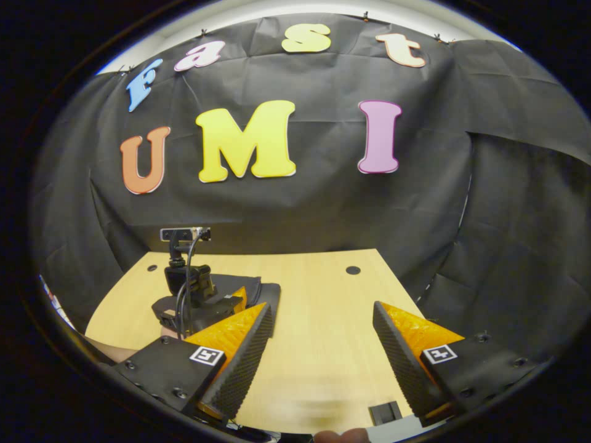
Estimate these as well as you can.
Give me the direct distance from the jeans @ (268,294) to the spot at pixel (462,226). 35.0 inches
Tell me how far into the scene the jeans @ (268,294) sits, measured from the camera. 22.7 inches
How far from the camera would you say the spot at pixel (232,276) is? 25.9 inches
